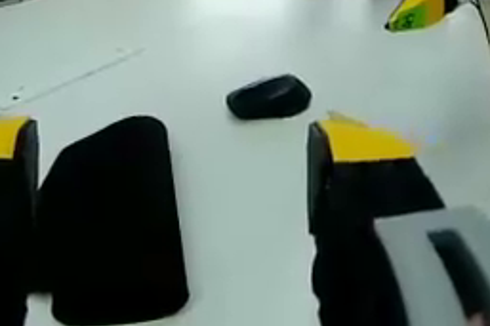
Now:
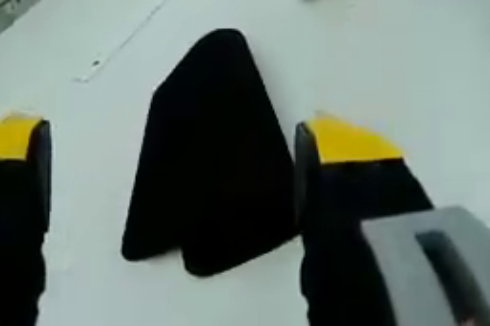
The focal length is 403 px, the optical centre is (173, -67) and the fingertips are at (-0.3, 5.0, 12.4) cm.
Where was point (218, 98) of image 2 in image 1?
[128, 180]
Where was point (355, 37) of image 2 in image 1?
[268, 169]
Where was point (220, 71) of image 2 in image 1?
[137, 156]
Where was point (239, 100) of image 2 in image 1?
[147, 190]
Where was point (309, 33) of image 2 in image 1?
[227, 151]
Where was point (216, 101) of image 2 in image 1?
[126, 182]
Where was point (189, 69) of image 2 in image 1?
[107, 141]
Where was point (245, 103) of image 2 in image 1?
[151, 195]
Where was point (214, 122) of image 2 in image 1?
[118, 198]
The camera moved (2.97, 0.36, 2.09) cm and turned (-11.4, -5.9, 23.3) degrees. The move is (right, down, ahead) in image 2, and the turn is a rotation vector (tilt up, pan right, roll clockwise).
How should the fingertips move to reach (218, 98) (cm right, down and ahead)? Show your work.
In image 1: (128, 180)
Lens distortion: too large to triangulate
Estimated depth ≈ 31.5 cm
Right of the camera ≈ 3.8 cm
Down from the camera ≈ 13.8 cm
From the fingertips = (right, down, depth) - fingertips = (3.8, 13.8, 31.5) - (-0.3, 5.0, 12.4) = (4.1, 8.8, 19.1) cm
Between the fingers? no
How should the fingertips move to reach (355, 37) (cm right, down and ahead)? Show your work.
In image 1: (268, 169)
Lens distortion: too large to triangulate
Estimated depth ≈ 31.2 cm
Right of the camera ≈ 15.6 cm
Down from the camera ≈ 8.9 cm
From the fingertips = (right, down, depth) - fingertips = (15.6, 8.9, 31.2) - (-0.3, 5.0, 12.4) = (15.9, 3.9, 18.8) cm
Between the fingers? no
